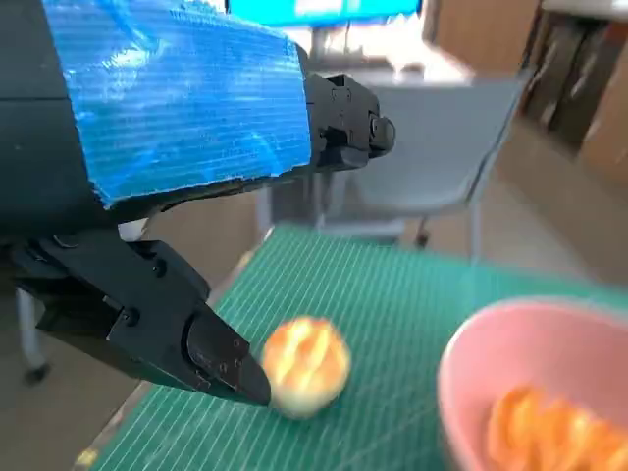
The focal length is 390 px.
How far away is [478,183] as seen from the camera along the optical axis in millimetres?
938

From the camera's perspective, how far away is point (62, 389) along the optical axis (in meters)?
1.050

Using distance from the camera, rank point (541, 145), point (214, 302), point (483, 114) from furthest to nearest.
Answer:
point (541, 145) → point (483, 114) → point (214, 302)

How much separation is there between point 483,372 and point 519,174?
7.226 feet

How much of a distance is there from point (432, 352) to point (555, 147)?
2.689 meters

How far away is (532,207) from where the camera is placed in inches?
73.25

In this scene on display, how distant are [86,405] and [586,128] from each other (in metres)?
2.844

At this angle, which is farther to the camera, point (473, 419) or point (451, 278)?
point (451, 278)

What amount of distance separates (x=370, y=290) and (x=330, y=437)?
0.174 meters

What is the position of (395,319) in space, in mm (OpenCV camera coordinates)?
(87, 85, 400)

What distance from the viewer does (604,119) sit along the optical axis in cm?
215.2

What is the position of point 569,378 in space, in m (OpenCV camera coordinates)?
(0.196, 0.107, 0.291)

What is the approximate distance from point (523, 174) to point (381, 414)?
223.0 cm

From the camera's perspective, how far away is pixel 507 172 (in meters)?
2.187

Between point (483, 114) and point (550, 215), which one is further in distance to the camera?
point (550, 215)

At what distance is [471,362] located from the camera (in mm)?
271

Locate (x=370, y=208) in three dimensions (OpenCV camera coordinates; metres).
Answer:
(0.150, -0.076, 1.001)

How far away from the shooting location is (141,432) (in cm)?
29.9

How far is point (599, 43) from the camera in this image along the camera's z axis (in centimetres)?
222.6

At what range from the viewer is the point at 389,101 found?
79.5 cm

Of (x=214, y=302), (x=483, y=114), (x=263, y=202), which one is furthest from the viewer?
(x=263, y=202)

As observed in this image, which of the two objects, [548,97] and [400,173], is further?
[548,97]

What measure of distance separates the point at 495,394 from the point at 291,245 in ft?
0.957
